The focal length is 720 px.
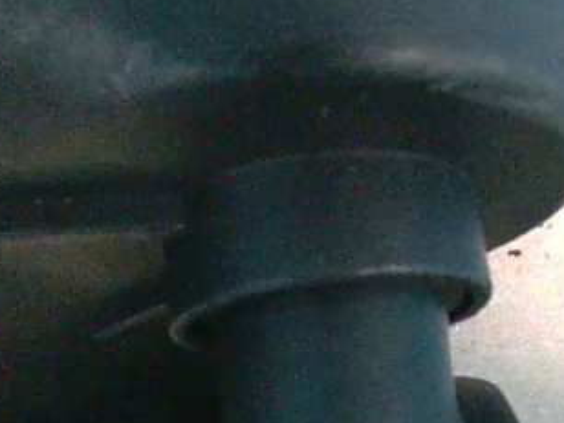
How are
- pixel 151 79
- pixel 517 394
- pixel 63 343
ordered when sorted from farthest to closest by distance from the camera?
pixel 517 394, pixel 63 343, pixel 151 79

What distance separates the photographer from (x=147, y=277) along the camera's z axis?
7.0 cm

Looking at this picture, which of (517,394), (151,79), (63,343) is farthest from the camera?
(517,394)

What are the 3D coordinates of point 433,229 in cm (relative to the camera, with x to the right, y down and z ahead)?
(1.3, 0.2, 6.3)

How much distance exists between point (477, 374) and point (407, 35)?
0.230 meters

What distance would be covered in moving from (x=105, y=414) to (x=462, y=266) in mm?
55

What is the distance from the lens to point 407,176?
6.3 centimetres

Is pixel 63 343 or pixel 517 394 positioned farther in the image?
pixel 517 394

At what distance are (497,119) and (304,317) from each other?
2.4 cm

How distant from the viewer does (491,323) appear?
27.0 centimetres

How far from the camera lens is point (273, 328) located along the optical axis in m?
0.064

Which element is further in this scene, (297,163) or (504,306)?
(504,306)

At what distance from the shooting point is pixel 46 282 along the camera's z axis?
6.9cm

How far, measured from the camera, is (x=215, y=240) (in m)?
0.064

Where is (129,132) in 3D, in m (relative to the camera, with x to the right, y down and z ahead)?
(-0.012, -0.006, 0.059)

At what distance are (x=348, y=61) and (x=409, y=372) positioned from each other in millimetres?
28

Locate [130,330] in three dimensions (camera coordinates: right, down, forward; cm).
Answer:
(-1.6, 1.3, 7.7)

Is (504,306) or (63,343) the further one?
(504,306)

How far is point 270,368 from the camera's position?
64 mm

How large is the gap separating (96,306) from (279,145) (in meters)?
0.026

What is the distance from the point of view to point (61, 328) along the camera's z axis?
0.076m

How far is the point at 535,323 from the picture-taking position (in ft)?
0.894
